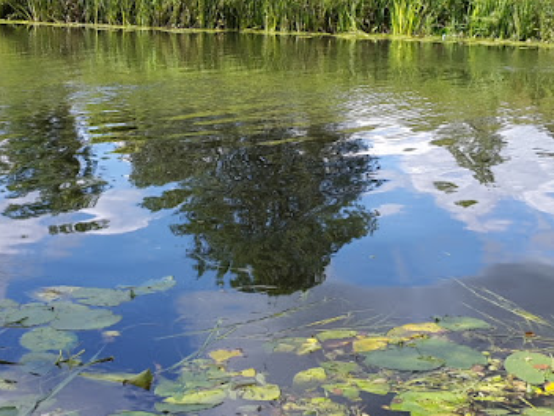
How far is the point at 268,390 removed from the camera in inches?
121

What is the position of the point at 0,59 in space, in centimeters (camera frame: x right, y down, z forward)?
(-408, -219, 1231)

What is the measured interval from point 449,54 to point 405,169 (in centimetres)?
803

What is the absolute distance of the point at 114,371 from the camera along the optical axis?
126 inches

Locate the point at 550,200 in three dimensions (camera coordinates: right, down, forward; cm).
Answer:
(178, -5, 572)

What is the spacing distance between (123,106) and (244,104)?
1.27 m

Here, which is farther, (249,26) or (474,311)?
(249,26)

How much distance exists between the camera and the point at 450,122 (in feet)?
27.1

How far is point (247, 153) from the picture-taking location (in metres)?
6.77

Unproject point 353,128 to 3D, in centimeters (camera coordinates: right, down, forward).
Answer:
(70, -74, 791)

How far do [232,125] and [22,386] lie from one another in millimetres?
5080

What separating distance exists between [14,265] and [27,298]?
458 millimetres

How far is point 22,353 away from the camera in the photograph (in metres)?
3.28

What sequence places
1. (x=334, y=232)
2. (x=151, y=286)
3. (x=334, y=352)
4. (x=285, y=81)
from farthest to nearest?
(x=285, y=81), (x=334, y=232), (x=151, y=286), (x=334, y=352)

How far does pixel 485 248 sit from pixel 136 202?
2155 millimetres

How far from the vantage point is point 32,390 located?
3.00 m

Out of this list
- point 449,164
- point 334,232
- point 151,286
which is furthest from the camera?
point 449,164

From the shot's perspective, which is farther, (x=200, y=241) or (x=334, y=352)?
(x=200, y=241)

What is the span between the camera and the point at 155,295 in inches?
154

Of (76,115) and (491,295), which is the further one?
(76,115)

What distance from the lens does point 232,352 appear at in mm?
3370

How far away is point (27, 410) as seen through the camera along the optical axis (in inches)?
112

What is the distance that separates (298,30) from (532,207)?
40.6ft
